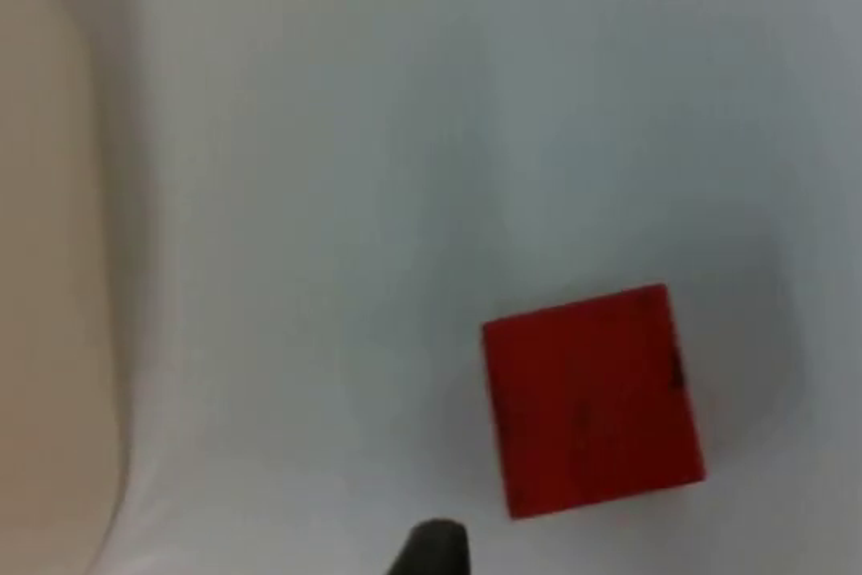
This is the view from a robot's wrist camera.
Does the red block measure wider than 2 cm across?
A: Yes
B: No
A: Yes
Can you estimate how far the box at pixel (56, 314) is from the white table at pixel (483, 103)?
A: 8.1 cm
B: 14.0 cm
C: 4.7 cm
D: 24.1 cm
B: 14.0 cm
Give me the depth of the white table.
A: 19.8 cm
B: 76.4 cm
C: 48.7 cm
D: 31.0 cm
D: 31.0 cm
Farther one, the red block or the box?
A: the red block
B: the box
B: the box
